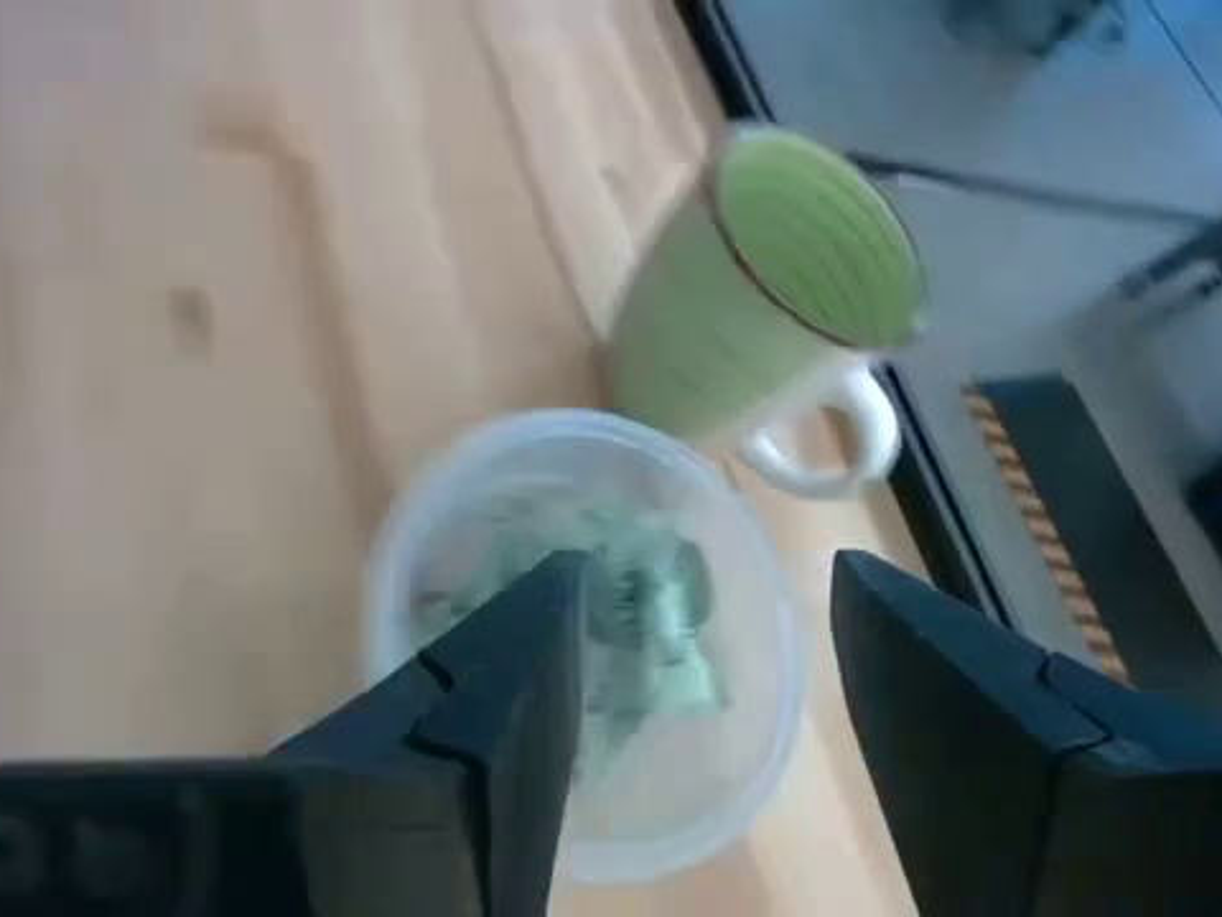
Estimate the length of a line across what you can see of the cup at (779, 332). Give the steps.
Physical span ≈ 10.7 cm
Opposite edges: (727, 443), (857, 169)
Span in pixels = √((857 - 727)² + (443 - 169)²) = 303 px
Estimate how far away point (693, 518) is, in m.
0.224
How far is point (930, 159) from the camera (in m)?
2.459
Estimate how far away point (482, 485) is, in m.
0.200
